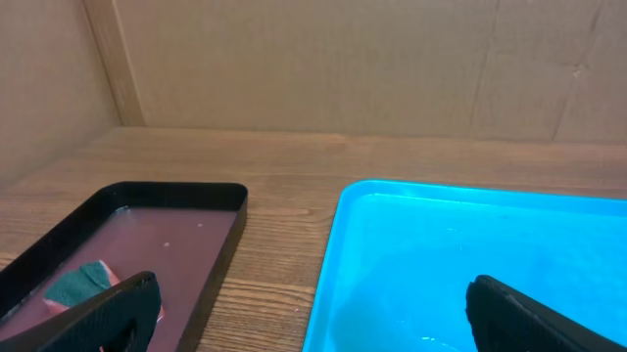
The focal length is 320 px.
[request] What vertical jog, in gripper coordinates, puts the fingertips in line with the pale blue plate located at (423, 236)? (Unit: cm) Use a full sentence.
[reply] The TCP, moving up or down in the end effector's frame to center on the pale blue plate located at (423, 236), needs to go 14.3 cm down.
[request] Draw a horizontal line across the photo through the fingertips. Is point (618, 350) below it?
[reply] Yes.
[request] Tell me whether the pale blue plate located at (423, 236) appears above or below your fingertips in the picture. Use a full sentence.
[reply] In the picture, the pale blue plate located at (423, 236) is above the fingertips.
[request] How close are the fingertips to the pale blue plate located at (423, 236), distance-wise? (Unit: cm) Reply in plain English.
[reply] Straight-line range from the fingertips to the pale blue plate located at (423, 236): 28.8 cm.
